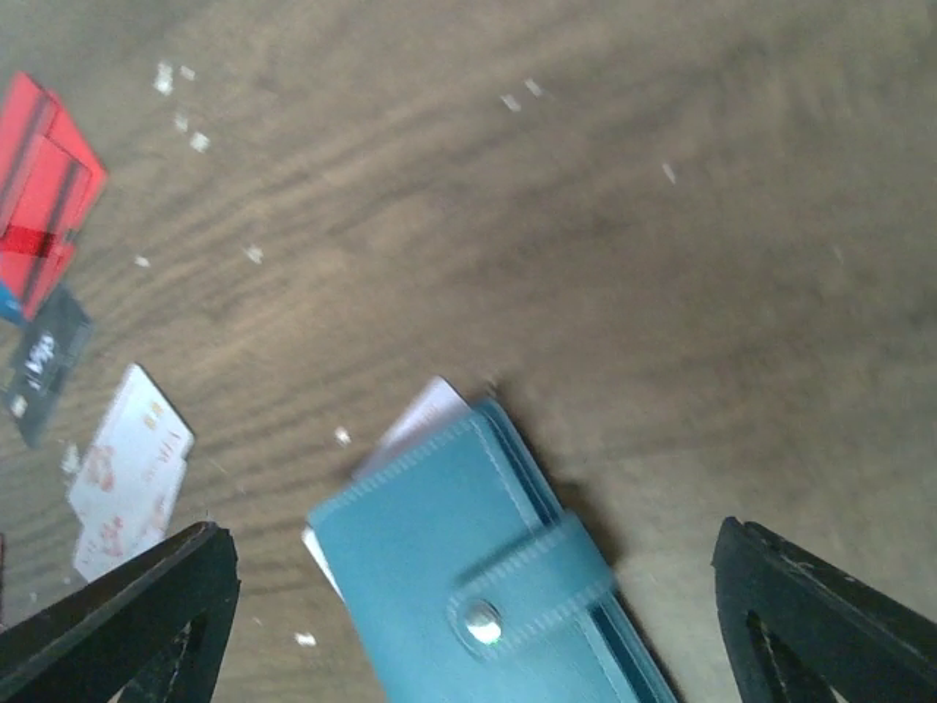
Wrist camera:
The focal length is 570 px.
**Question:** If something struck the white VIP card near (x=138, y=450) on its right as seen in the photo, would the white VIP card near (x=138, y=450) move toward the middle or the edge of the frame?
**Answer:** the edge

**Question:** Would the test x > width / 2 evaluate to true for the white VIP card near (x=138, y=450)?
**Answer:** no

